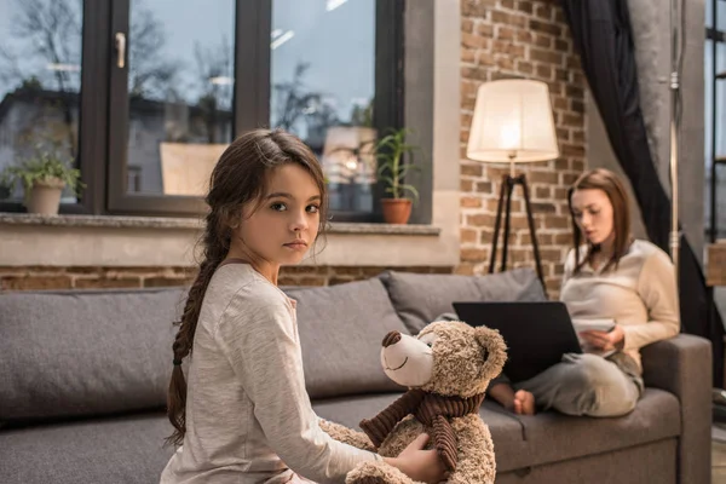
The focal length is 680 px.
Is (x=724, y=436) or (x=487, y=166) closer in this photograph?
(x=724, y=436)

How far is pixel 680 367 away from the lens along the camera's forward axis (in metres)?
2.33

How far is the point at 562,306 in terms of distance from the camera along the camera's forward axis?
1.99 metres

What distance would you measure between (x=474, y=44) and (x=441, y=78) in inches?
12.9

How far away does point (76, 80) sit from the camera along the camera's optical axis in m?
2.78

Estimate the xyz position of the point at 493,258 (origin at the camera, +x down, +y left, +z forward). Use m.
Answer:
(0.08, -0.62, 3.22)

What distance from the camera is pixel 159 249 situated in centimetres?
267

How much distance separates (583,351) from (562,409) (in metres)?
0.34

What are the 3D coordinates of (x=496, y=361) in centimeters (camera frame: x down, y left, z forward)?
(22, -25, 126)

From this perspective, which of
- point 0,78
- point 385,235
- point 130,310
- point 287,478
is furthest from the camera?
point 385,235

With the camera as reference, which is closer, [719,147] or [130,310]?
[130,310]

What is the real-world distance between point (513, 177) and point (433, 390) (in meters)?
2.13

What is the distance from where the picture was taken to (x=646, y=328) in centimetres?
234

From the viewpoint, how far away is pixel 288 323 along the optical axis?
3.54 feet

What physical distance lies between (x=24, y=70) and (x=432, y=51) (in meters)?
1.84

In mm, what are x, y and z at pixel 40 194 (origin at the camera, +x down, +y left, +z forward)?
(-179, 1207, 2533)

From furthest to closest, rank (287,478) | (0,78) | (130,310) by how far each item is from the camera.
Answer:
(0,78), (130,310), (287,478)

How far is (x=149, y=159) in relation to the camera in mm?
2955

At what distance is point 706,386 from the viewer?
2.39 metres

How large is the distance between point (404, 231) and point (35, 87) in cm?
168

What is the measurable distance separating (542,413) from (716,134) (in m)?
2.25

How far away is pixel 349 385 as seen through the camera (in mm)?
2199

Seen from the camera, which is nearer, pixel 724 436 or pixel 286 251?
pixel 286 251
